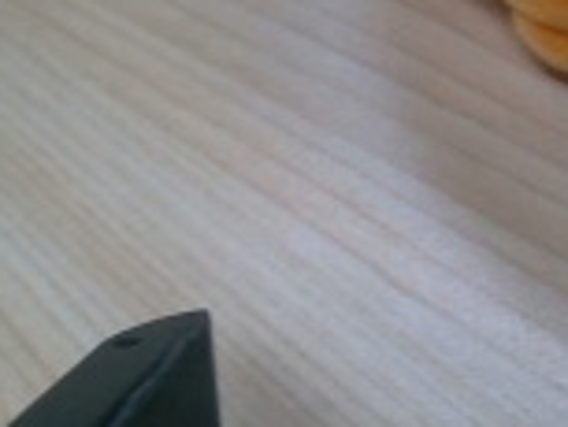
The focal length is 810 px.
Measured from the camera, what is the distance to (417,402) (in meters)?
0.104

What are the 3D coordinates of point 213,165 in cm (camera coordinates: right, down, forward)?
(-1.0, -0.7, 13.3)

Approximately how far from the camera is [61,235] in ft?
0.428

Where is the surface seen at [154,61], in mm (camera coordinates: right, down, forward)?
(-21, -25, 149)

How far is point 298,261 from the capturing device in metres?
0.120

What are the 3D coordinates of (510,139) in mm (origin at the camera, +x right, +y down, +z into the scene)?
(36, -12, 126)

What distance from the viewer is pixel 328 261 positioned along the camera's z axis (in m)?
0.119

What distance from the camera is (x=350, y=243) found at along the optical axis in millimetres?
120

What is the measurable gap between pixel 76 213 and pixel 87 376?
6.0 centimetres

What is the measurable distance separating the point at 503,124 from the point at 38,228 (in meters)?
0.073

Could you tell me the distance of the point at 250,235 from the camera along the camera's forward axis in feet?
0.408

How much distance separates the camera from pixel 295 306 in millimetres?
116

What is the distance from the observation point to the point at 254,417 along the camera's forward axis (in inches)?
4.24

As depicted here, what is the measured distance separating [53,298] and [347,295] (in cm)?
4.2

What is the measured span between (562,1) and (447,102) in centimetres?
2.5

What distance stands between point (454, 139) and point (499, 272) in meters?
0.026

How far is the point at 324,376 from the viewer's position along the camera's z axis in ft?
0.358
